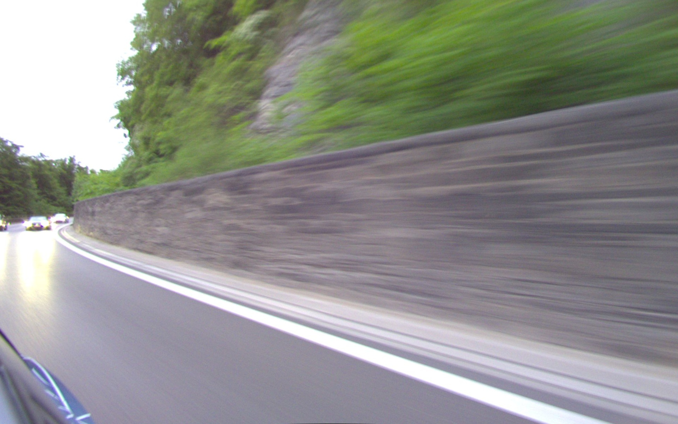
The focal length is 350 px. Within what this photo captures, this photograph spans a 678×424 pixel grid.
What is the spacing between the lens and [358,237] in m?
5.76

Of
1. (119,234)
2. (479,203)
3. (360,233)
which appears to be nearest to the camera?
(479,203)

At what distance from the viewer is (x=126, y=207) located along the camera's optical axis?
15.5 metres

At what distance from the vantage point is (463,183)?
4.57 m

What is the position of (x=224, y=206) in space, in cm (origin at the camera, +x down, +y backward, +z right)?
(-11, -898, -279)

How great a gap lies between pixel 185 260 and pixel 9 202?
97.4 metres

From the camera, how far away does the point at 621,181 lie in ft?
11.6

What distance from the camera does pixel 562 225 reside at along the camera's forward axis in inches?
151

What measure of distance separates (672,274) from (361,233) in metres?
3.63

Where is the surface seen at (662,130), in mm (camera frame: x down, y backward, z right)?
(-734, -3332, 3113)

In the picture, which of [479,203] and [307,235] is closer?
[479,203]

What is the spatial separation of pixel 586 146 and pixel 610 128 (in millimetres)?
253

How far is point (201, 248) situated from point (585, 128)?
8.86 meters

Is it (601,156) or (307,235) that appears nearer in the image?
(601,156)

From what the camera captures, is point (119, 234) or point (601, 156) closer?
point (601, 156)

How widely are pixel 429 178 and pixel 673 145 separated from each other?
246 cm

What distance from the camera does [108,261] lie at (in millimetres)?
12109

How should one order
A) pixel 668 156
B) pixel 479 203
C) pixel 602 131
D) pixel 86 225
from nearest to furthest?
1. pixel 668 156
2. pixel 602 131
3. pixel 479 203
4. pixel 86 225

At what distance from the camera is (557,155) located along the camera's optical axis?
3930mm

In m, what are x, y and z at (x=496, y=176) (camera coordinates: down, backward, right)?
(-0.41, -4.34, 2.01)

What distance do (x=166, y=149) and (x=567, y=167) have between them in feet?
96.3

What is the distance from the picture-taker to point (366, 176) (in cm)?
572

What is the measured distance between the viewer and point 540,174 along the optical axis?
4.04 metres
